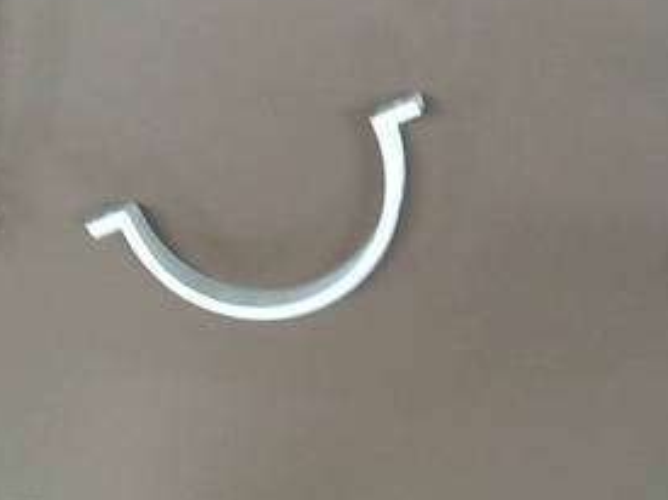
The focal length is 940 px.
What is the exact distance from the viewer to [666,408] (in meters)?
0.554

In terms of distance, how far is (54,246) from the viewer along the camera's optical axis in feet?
1.849

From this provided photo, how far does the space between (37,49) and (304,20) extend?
0.493 ft

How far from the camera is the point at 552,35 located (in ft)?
1.598

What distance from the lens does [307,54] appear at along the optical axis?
50.6 centimetres

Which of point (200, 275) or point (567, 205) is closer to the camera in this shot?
point (567, 205)

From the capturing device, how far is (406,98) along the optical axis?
0.508 meters

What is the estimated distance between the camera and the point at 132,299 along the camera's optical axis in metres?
0.570

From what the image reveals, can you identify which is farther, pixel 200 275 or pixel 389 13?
pixel 200 275

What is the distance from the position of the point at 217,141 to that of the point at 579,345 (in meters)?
0.239

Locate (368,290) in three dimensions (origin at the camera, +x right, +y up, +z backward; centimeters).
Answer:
(2.0, -2.3, -55.0)

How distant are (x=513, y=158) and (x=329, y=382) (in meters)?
0.175

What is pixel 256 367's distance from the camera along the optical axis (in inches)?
22.67

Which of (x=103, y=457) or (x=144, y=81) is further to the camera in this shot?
(x=103, y=457)

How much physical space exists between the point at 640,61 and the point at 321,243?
0.663 ft

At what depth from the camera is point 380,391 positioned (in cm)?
57.2

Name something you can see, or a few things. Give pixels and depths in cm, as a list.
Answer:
- white curved clip [265,304]: 54.3 cm

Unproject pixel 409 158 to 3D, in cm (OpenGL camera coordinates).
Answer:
(4.2, 5.1, -51.9)
